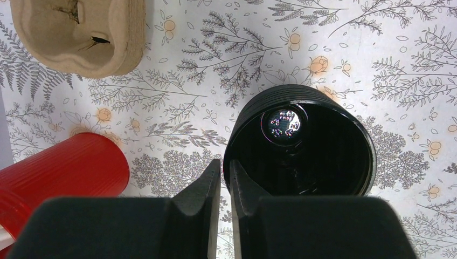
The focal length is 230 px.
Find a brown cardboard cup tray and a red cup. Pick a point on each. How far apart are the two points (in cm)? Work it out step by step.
Brown cardboard cup tray: pixel (81, 35), depth ≈ 23.8 cm
Red cup: pixel (59, 173), depth ≈ 23.7 cm
Gap across the image ≈ 14.4 cm
Depth gap = 23.8 - 23.7 = 0.1 cm
Distance = √(gap across the image² + depth gap²) = √(14.4² + 0.1²) = 14.4 cm
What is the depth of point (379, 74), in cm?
24.5
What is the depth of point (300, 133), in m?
0.23
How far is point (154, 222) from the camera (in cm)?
3.8
